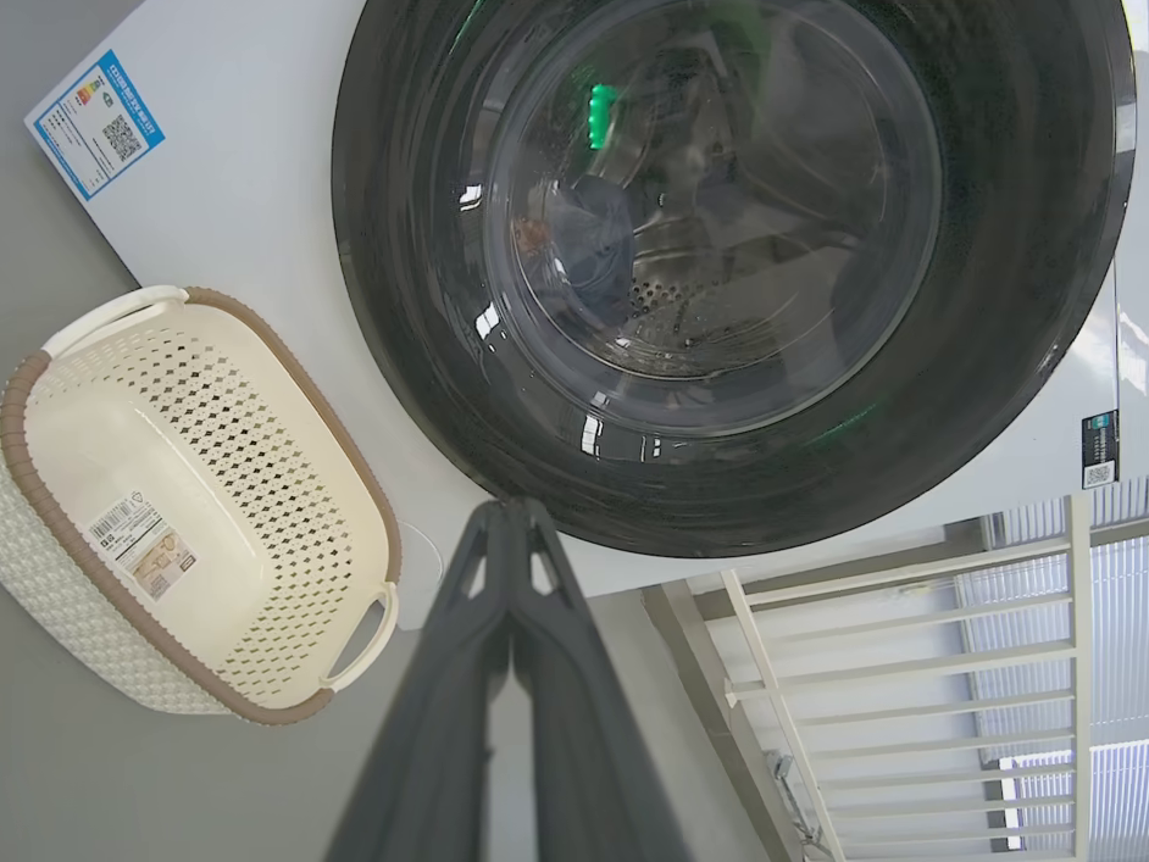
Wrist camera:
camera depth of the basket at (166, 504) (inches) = 19
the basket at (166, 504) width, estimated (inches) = 11
